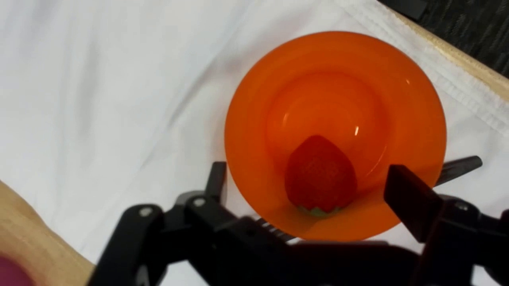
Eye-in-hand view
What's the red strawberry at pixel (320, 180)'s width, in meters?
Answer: 0.046 meters
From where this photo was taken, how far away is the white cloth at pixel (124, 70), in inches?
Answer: 9.1 inches
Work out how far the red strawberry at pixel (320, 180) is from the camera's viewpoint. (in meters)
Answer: 0.174 meters
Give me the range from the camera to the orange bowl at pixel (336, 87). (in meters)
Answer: 0.186 meters
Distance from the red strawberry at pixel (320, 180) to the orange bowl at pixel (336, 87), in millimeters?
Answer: 60 millimeters
